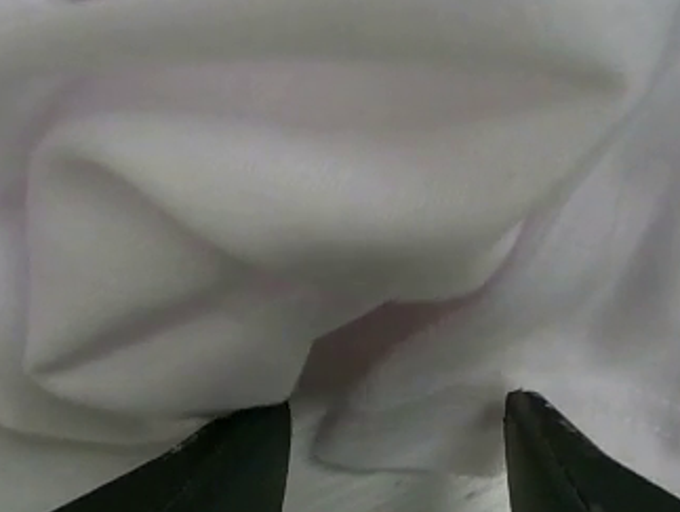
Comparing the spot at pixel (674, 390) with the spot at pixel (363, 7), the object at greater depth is the spot at pixel (674, 390).
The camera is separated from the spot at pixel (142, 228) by 10.1 cm.
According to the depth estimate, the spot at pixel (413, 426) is 15.1 cm from the camera.
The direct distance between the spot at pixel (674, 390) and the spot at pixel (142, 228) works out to 11.1 cm.
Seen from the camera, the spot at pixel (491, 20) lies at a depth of 9.0 cm.
